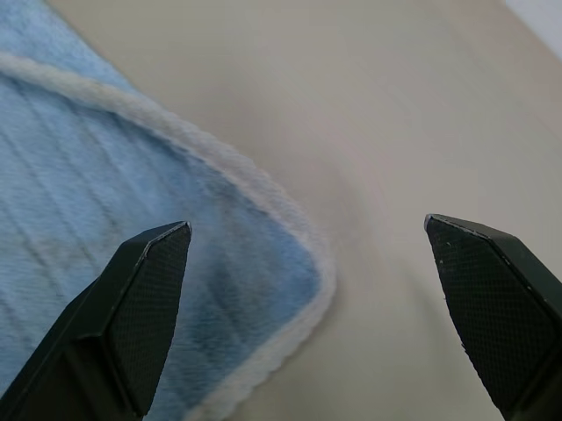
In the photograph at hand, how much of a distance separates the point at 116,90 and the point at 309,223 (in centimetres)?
8.0

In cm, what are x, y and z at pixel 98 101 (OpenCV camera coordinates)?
(-6.0, -3.7, 11.6)

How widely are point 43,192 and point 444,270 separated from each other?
4.63 inches

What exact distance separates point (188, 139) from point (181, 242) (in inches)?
1.61

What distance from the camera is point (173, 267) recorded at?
0.282 feet

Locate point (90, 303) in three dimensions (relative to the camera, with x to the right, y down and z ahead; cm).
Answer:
(-3.3, 1.7, 6.1)

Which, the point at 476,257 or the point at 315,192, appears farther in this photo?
the point at 315,192

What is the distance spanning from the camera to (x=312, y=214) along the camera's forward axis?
0.123 meters

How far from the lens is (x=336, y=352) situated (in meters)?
0.104

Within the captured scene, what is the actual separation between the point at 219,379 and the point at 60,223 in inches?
2.56

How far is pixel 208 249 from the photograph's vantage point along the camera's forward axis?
112 mm

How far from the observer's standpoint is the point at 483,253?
0.242 feet

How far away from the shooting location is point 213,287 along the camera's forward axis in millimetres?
108

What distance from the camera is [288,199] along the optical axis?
0.119m

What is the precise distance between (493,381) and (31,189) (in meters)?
0.130

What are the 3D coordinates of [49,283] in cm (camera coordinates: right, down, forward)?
(-6.3, 2.1, 9.5)

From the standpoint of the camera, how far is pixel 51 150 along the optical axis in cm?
11.0

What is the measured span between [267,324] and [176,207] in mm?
47

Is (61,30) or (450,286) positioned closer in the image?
(450,286)

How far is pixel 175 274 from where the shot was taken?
0.086 m
